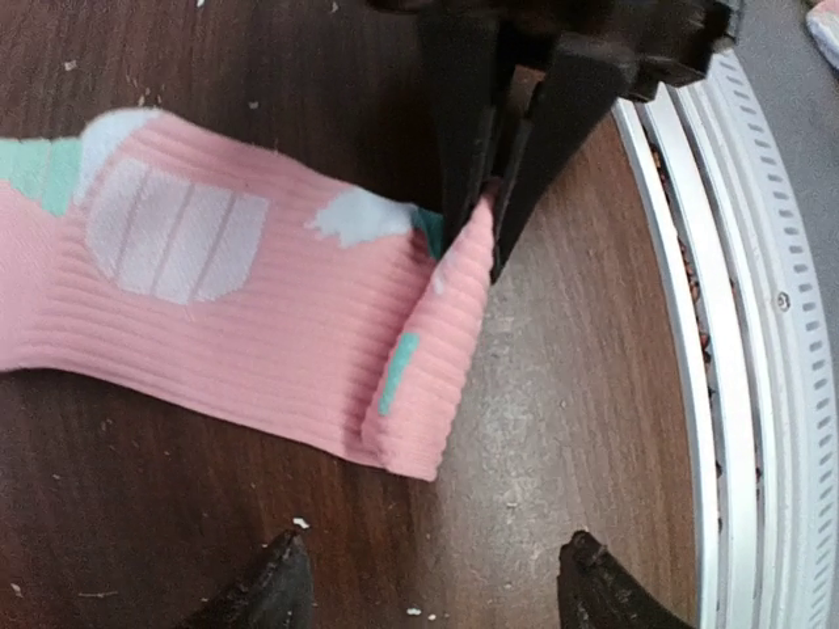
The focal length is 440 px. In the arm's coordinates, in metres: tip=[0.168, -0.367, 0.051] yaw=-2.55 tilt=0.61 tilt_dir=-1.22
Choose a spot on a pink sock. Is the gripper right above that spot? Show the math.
Pink sock: at (185, 267)
Spot straight below the gripper: (413, 510)
Offset right in the picture ~ -0.075 m
Offset up in the picture ~ 0.075 m
Picture right, in the arm's axes = (cos(yaw), sin(yaw)) = (cos(-2.55), sin(-2.55)) = (-0.830, -0.558)
Picture up, in the arm's axes = (-sin(yaw), cos(yaw)) = (0.558, -0.830)
Move = offset right * picture right + offset up * picture up = -0.075 * (-0.830, -0.558) + 0.075 * (0.558, -0.830) = (0.104, -0.020) m
Target = tip + move = (0.168, -0.367) + (0.104, -0.020) = (0.272, -0.387) m
Distance to move = sqrt(0.104**2 + (-0.020)**2) = 0.106 m
Lined up (within 0.02 m)? 0.106 >= 0.02, so no
